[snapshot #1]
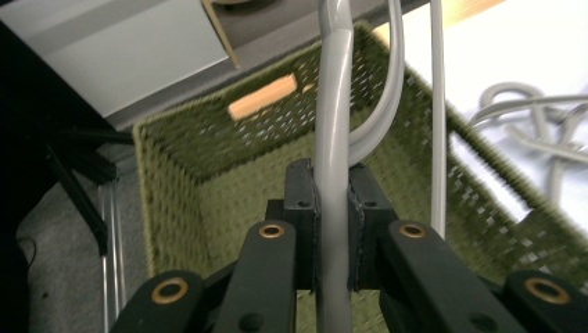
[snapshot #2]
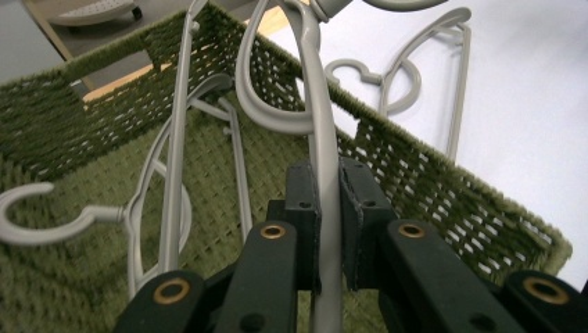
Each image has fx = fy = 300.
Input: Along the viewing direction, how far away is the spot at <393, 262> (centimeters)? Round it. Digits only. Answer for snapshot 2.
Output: 7
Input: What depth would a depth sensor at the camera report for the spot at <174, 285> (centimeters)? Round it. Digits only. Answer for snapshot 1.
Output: 6
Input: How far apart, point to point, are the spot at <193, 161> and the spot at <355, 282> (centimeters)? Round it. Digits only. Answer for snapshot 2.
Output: 30
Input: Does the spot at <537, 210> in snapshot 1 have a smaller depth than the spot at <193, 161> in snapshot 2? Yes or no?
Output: Yes
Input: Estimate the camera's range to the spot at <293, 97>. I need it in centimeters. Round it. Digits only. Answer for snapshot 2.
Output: 31
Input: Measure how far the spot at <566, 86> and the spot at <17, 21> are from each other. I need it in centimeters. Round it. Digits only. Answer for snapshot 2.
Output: 153
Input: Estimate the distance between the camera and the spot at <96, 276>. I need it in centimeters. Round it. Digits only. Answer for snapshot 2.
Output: 27
